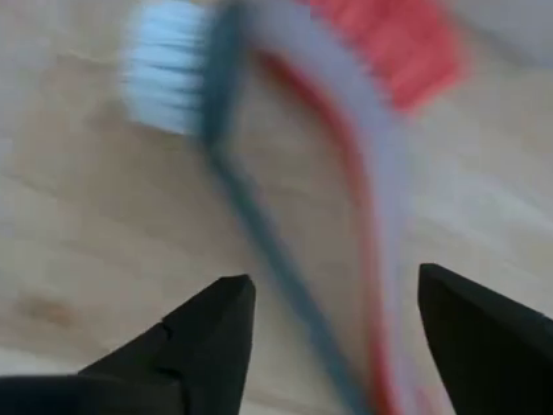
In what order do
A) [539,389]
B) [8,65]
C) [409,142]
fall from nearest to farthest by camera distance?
[539,389] < [8,65] < [409,142]

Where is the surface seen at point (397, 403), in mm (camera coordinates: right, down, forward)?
(55, 89, 192)

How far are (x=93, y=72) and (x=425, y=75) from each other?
10.8 cm

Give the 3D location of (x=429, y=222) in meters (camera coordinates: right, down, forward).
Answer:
(0.065, 0.006, 0.178)

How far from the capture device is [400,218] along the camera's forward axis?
174mm

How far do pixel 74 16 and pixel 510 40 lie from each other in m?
0.16

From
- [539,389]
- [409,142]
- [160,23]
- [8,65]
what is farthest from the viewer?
[409,142]

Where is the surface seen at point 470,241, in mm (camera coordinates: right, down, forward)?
(85, 15, 184)

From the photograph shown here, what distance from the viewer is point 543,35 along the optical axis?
0.17 m

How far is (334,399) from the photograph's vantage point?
0.19m

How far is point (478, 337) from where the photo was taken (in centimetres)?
7.6

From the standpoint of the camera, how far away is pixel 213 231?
16.2 cm

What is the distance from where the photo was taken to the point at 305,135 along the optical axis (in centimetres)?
15.8

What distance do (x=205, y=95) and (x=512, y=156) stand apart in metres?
0.13

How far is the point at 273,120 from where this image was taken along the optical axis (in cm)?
15.5

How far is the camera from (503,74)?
168mm

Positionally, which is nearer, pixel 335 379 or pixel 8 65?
pixel 8 65

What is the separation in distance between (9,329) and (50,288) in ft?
0.07

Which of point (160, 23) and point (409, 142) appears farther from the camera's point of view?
point (409, 142)

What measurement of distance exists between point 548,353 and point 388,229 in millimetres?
112

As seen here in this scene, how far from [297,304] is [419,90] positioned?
9.1cm

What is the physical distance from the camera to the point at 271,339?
0.18 meters

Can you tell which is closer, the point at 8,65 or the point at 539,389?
the point at 539,389
